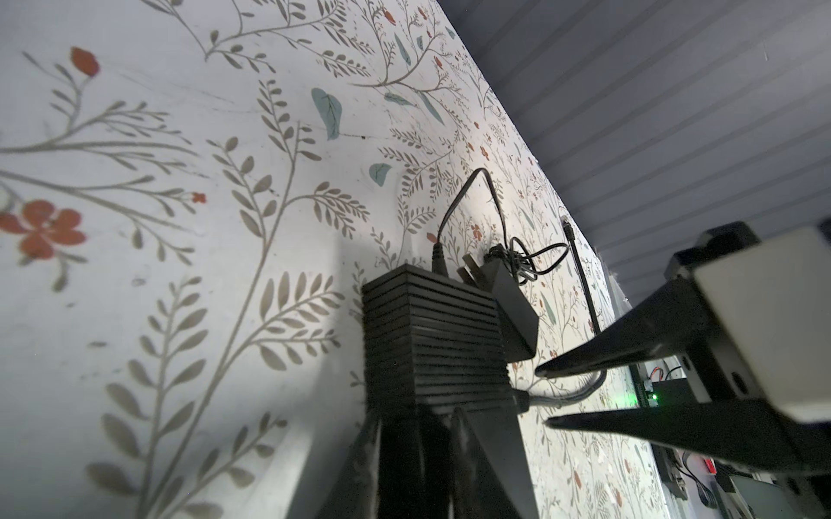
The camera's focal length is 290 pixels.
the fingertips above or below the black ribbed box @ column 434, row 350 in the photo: below
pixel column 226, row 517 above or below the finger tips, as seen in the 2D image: below
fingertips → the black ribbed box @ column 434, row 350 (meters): 0.025
